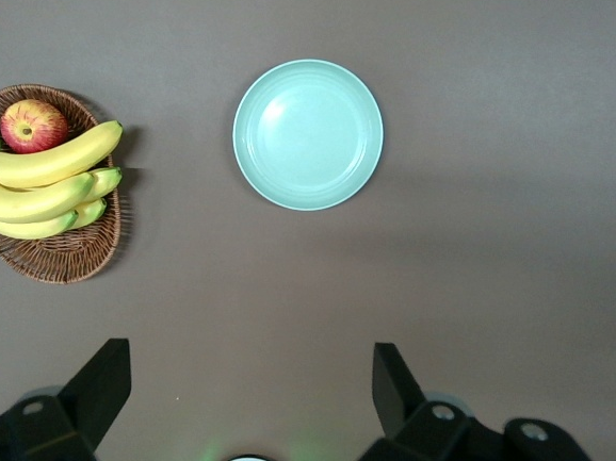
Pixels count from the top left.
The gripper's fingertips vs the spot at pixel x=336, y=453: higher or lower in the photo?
higher
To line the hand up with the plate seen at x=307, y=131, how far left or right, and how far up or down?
49 millimetres to the right, 134 millimetres up
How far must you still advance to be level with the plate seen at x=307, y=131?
414 millimetres
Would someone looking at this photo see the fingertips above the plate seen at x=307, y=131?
no
